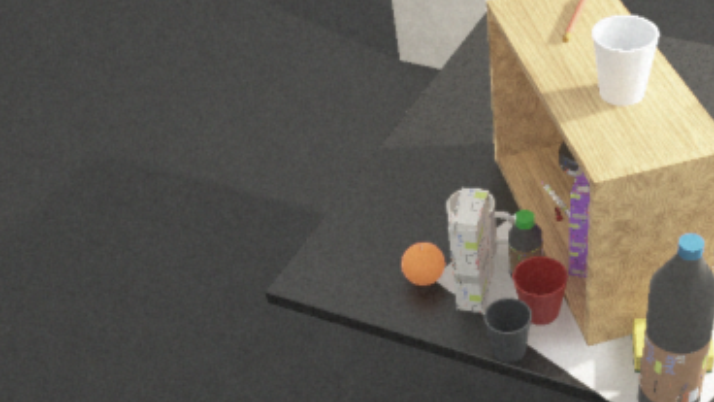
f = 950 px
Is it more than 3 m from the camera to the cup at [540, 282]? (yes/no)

no

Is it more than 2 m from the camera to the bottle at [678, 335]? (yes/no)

no

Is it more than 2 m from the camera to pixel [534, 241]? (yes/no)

no

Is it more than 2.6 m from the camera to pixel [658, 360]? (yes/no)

no

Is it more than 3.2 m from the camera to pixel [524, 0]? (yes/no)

no

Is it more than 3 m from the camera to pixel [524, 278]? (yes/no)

no

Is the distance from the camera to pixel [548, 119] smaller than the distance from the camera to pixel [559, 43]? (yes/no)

no

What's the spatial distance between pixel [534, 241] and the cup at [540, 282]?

0.07 m

